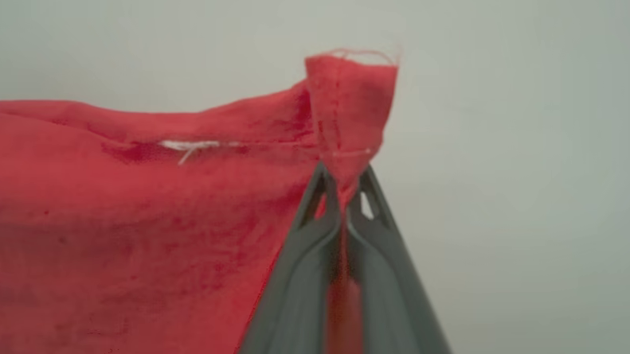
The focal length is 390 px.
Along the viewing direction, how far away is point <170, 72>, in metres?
0.366 metres
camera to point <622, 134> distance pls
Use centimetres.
29.1 centimetres
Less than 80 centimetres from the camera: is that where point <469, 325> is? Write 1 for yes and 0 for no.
1
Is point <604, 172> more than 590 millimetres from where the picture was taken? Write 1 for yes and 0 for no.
0
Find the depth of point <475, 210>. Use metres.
0.332 metres
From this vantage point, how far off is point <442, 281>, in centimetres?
34.5 centimetres
